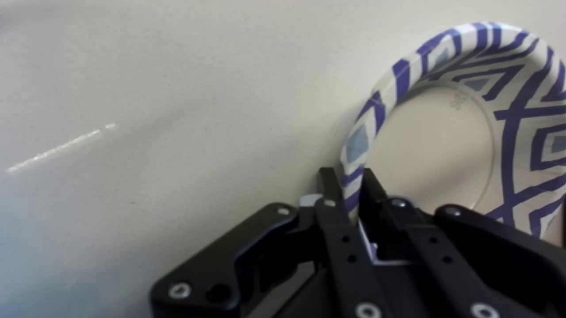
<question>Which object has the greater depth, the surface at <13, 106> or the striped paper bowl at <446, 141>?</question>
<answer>The striped paper bowl at <446, 141>.</answer>
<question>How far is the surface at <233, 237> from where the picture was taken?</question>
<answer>105 millimeters.</answer>
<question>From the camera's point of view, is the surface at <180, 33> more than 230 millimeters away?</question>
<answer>No.</answer>
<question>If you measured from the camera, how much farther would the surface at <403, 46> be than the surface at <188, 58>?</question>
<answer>30 millimeters.</answer>
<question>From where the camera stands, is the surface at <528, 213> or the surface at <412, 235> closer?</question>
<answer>The surface at <412, 235>.</answer>
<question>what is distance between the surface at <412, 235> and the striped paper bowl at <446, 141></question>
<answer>115 millimeters.</answer>
